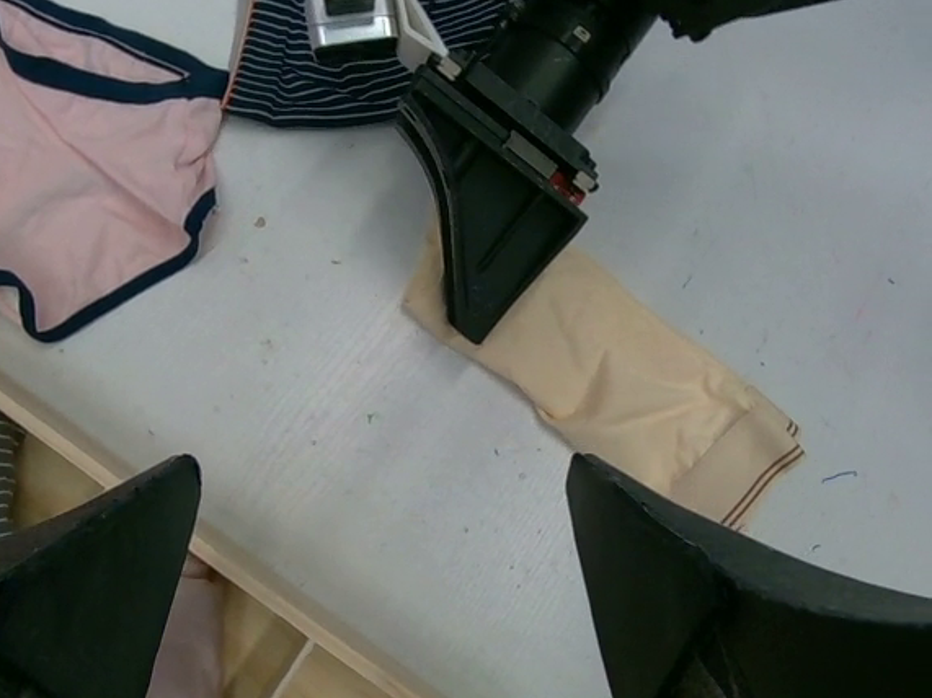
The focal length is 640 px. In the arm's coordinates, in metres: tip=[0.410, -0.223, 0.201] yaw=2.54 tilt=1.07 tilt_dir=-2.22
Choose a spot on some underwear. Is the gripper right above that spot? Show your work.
Underwear: at (281, 87)
Spot straight below the gripper: (367, 490)
Gap right in the picture ≈ -0.055 m
Gap up in the picture ≈ 0.230 m
Picture right, in the arm's axes = (cos(yaw), sin(yaw)) = (cos(2.54), sin(2.54)) = (-0.824, 0.566)
Picture up, in the arm's axes = (-sin(yaw), cos(yaw)) = (-0.566, -0.824)
Move = gap right × picture right + gap up × picture up = -0.055 × (-0.824, 0.566) + 0.230 × (-0.566, -0.824) = (-0.085, -0.221) m
New position = tip + move = (0.410, -0.223) + (-0.085, -0.221) = (0.325, -0.444) m
Length of the move = √((-0.085)² + (-0.221)²) = 0.237 m
Lined up (within 0.02 m)? 0.237 ≥ 0.02, so no
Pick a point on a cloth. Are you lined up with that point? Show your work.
Cloth: at (632, 395)
Spot straight below the gripper: (367, 490)
Gap right in the picture ≈ 0.149 m
Gap up in the picture ≈ 0.053 m
Picture right, in the arm's axes = (cos(yaw), sin(yaw)) = (cos(2.54), sin(2.54)) = (-0.824, 0.566)
Picture up, in the arm's axes = (-sin(yaw), cos(yaw)) = (-0.566, -0.824)
Move = gap right × picture right + gap up × picture up = 0.149 × (-0.824, 0.566) + 0.053 × (-0.566, -0.824) = (-0.153, 0.041) m
New position = tip + move = (0.410, -0.223) + (-0.153, 0.041) = (0.257, -0.182) m
Length of the move = √((-0.153)² + 0.041²) = 0.158 m
Lined up (within 0.02 m)? 0.158 ≥ 0.02, so no
